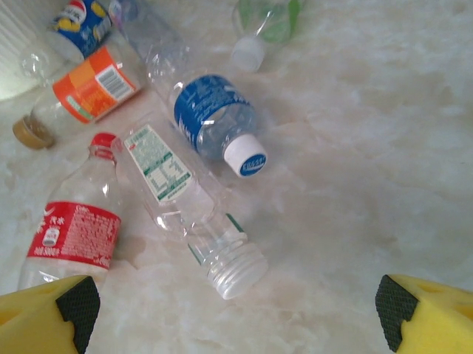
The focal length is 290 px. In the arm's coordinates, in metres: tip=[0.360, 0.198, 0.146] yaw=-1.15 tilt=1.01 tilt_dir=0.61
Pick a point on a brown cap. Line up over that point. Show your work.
Brown cap: at (35, 138)
Where the gripper would land: (290, 321)
Gap right in the picture: about -0.274 m
Gap up in the picture: about 0.196 m
Picture right, in the arm's axes = (cos(yaw), sin(yaw)) = (cos(-1.15), sin(-1.15)) = (0.408, -0.913)
Picture up, in the arm's axes = (-sin(yaw), cos(yaw)) = (0.913, 0.408)
Move = gap right * picture right + gap up * picture up = -0.274 * (0.408, -0.913) + 0.196 * (0.913, 0.408) = (0.067, 0.330) m
Target = tip + move = (0.360, 0.198) + (0.067, 0.330) = (0.427, 0.528) m
Length of the move = sqrt(0.067^2 + 0.330^2) = 0.337 m
Lined up before moving (within 0.02 m)? 0.337 >= 0.02, so no
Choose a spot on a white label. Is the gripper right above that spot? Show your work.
White label: at (168, 177)
Where the gripper would land: (290, 321)
Gap right in the picture: about -0.075 m
Gap up in the picture: about 0.095 m
Picture right, in the arm's axes = (cos(yaw), sin(yaw)) = (cos(-1.15), sin(-1.15)) = (0.408, -0.913)
Picture up, in the arm's axes = (-sin(yaw), cos(yaw)) = (0.913, 0.408)
Move = gap right * picture right + gap up * picture up = -0.075 * (0.408, -0.913) + 0.095 * (0.913, 0.408) = (0.056, 0.107) m
Target = tip + move = (0.360, 0.198) + (0.056, 0.107) = (0.416, 0.305) m
Length of the move = sqrt(0.056^2 + 0.107^2) = 0.121 m
Lined up (within 0.02 m)? 0.121 >= 0.02, so no
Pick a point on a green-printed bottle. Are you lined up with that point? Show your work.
Green-printed bottle: at (263, 22)
Where the gripper would land: (290, 321)
Gap right in the picture: about 0.004 m
Gap up in the picture: about 0.279 m
Picture right, in the arm's axes = (cos(yaw), sin(yaw)) = (cos(-1.15), sin(-1.15)) = (0.408, -0.913)
Picture up, in the arm's axes = (-sin(yaw), cos(yaw)) = (0.913, 0.408)
Move = gap right * picture right + gap up * picture up = 0.004 * (0.408, -0.913) + 0.279 * (0.913, 0.408) = (0.256, 0.110) m
Target = tip + move = (0.360, 0.198) + (0.256, 0.110) = (0.616, 0.308) m
Length of the move = sqrt(0.256^2 + 0.110^2) = 0.279 m
Lined up (within 0.02 m)? 0.279 >= 0.02, so no
